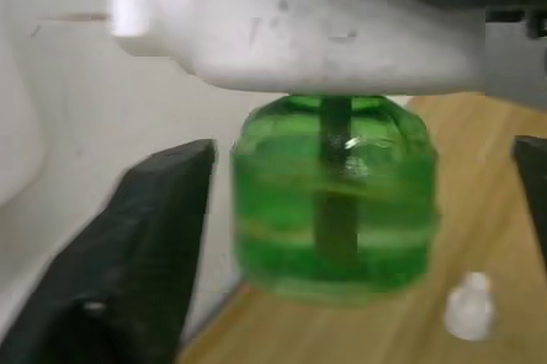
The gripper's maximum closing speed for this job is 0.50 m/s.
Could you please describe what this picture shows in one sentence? A translucent green container with a dark stick inside hangs beneath a white object between dark gripper fingers, with a wood-look surface and a small white item below.
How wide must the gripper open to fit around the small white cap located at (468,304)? The breadth of the small white cap located at (468,304) is about 30 mm.
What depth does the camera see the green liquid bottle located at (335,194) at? The depth of the green liquid bottle located at (335,194) is 82 mm.
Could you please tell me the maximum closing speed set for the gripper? The gripper's maximum closing speed is 0.50 m/s.
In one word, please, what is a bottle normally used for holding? Liquid
